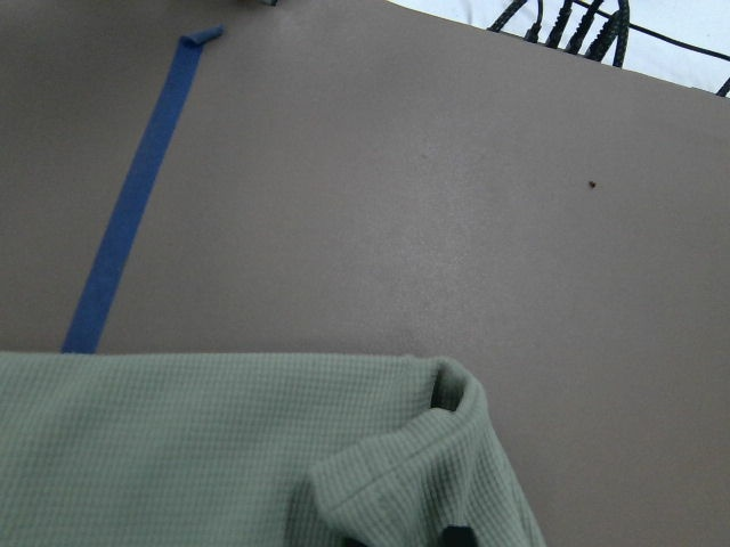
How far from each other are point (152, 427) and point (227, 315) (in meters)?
0.044

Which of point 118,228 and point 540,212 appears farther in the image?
point 540,212

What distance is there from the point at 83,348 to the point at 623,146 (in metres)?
0.247

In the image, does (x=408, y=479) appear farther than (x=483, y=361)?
No

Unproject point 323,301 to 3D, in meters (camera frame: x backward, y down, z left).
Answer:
(-0.192, 0.011, 0.016)

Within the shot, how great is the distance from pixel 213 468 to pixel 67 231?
0.315 ft

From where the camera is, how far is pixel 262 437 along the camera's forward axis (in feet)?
0.523

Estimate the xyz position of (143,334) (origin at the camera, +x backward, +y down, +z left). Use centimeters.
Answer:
(-17.4, 2.1, 7.4)

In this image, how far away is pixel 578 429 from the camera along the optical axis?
19.4 cm

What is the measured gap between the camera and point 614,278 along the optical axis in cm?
22.4

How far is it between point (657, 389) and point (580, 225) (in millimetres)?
74

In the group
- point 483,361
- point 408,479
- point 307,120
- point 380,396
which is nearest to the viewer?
point 408,479

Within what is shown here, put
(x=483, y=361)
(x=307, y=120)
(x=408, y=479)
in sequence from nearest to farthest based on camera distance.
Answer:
(x=408, y=479) → (x=483, y=361) → (x=307, y=120)

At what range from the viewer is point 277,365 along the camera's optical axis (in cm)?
17.0

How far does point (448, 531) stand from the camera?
0.150 metres

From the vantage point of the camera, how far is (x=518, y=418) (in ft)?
0.626

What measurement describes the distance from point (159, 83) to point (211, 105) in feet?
0.073

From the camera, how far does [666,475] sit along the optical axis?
0.640 ft

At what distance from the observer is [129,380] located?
0.159 metres

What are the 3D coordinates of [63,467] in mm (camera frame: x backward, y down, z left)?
(-147, 55, 85)

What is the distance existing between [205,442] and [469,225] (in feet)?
0.427

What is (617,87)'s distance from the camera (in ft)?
0.888
